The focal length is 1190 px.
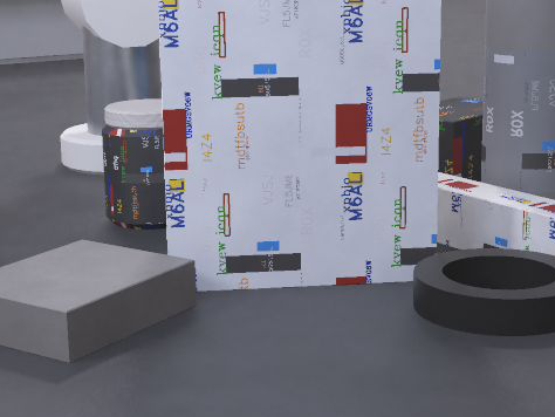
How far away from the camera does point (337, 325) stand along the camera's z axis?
0.759 meters

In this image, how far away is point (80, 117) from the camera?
1544 mm

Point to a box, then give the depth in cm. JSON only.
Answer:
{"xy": [72, 299], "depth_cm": 71.4}

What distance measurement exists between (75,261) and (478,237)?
307 mm

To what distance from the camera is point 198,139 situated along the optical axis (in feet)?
2.634

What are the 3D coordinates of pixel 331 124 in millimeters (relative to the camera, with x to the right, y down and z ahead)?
(37, -57, 810)

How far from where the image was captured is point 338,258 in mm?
834

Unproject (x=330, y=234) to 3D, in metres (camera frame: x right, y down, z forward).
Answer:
(0.037, 0.018, 0.829)

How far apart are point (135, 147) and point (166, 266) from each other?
0.218 meters

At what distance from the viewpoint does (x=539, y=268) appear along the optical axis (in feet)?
2.645

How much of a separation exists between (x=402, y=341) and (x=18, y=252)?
1.146 ft

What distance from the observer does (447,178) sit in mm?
959

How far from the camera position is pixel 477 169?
106.1 cm

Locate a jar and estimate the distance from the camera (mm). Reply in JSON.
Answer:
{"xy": [135, 164], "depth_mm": 976}

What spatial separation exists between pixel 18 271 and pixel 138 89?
1.537ft

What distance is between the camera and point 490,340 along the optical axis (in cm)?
72.8
